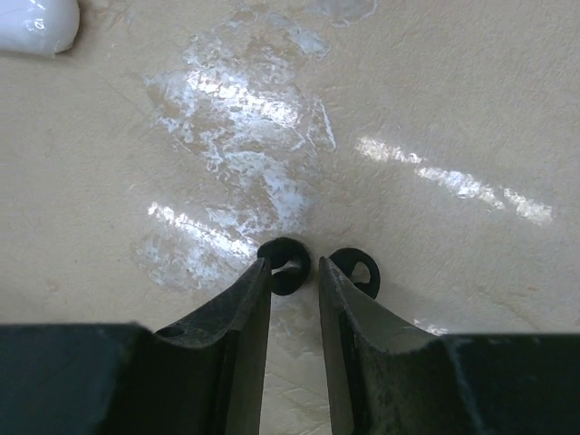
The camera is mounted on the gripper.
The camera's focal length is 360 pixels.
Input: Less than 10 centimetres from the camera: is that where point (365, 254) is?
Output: No.
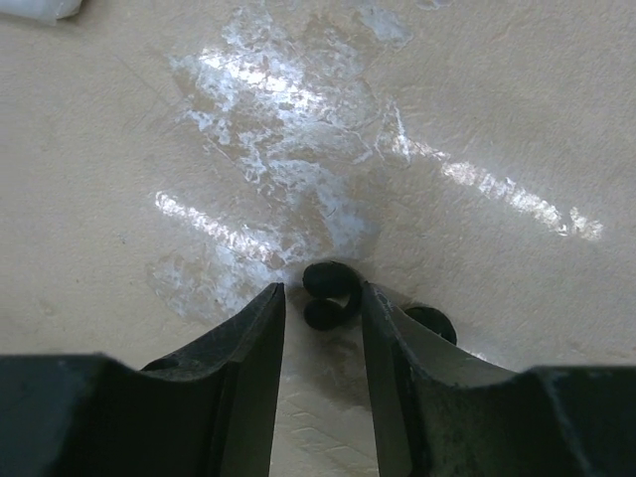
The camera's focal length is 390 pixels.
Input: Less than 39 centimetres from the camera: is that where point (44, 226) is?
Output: Yes.
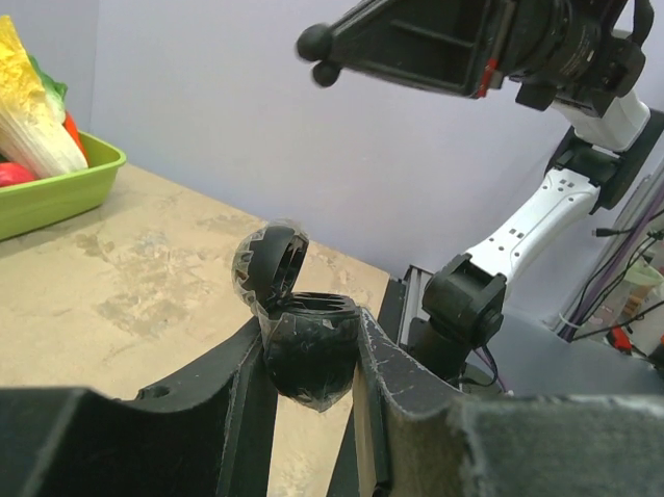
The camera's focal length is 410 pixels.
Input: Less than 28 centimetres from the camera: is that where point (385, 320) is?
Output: No.
